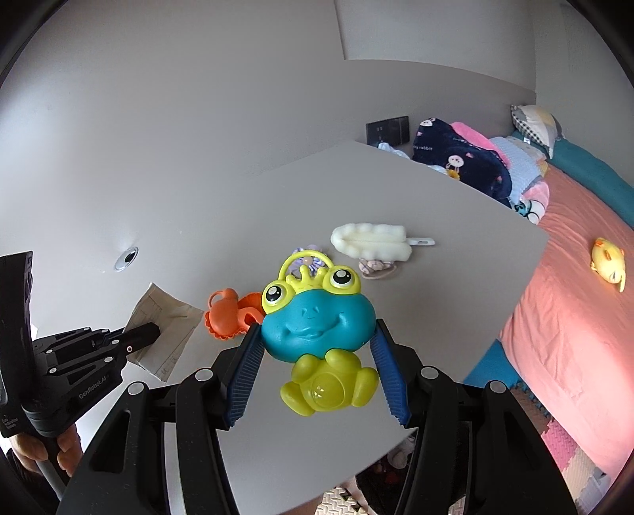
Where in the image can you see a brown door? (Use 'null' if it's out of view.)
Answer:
null
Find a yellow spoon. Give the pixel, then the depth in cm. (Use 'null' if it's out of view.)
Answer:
null
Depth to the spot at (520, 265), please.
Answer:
About 23.0 cm.
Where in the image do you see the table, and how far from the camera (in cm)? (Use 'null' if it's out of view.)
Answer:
(455, 277), 23.8 cm
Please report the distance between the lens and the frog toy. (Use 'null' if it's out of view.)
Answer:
It's about 10.1 cm away.
